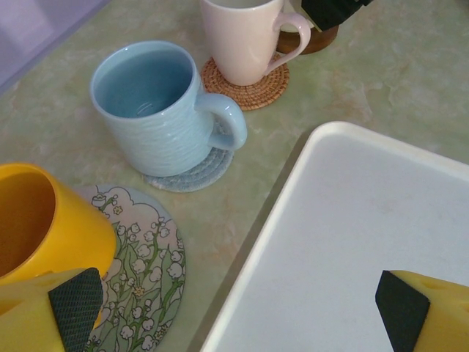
Is the arm lined up on the cream mug at 242,37, give or take 22 mm? Answer: no
closer to the fingers: the woven coaster at 253,88 or the floral coaster at 140,272
Reply in plain English. Answer: The answer is the floral coaster.
How far ahead along the tool axis is the yellow cup at 44,221 from the TCP? A rough figure will do. Reply in plain English. Answer: Still 128 mm.
How distant is the white tray at 366,243 from the gripper fingertips? A rough figure will do. Reply in plain English. Answer: I estimate 197 mm.
How far should I advance the hand so its fingertips are level with the cream mug at 242,37? A rough figure will do. Reply in plain English. Answer: 228 mm in the pointing direction.
does the grey-blue coaster at 198,172 fall within 150 mm of gripper tips Answer: no
